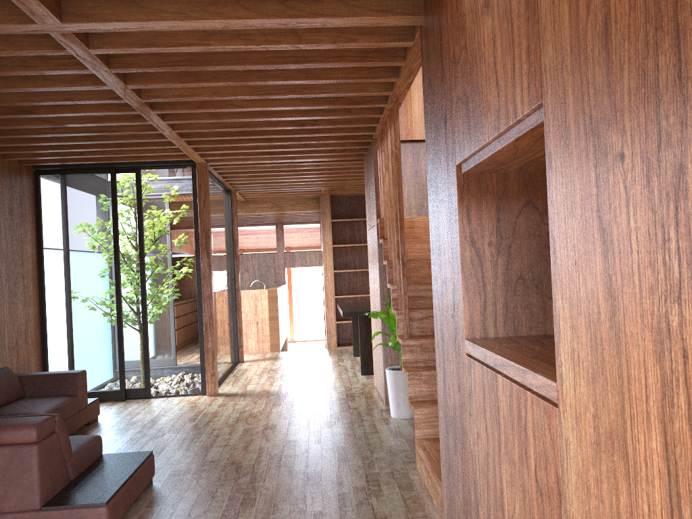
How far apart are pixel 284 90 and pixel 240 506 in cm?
243

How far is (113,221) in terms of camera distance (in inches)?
230

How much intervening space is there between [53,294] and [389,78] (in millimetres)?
4139

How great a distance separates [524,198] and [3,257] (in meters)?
4.70

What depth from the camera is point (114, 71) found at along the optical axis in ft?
10.4

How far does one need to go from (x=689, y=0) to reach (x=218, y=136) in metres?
4.35

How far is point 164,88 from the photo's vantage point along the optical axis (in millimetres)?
3707

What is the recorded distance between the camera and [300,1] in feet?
8.59

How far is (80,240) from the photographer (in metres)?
5.84

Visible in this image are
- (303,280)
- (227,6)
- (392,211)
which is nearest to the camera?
(227,6)

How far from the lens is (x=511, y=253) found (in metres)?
2.22

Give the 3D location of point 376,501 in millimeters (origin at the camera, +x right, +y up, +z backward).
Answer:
(107, -1215, -3048)

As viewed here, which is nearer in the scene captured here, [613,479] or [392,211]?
[613,479]

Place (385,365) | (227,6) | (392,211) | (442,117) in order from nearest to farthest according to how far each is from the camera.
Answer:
(442,117) → (227,6) → (392,211) → (385,365)

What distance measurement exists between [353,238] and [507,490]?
763cm

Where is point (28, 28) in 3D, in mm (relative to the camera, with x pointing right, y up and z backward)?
(-1413, 1012, -2588)

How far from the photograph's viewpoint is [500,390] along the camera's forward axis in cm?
179

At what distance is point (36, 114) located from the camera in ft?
12.9

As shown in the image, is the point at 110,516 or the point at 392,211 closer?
the point at 110,516

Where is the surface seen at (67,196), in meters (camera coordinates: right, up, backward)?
(-2.81, 0.65, -5.84)

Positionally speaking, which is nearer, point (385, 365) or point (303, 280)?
point (385, 365)

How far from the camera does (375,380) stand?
596 centimetres

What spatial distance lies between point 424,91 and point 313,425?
2.83 metres
